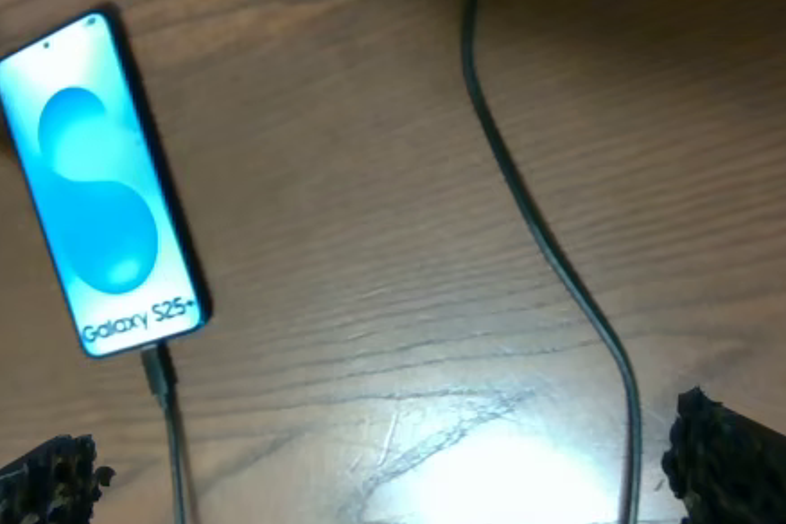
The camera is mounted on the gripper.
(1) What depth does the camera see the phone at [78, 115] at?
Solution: 0.281 metres
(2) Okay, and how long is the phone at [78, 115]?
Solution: 0.157 metres
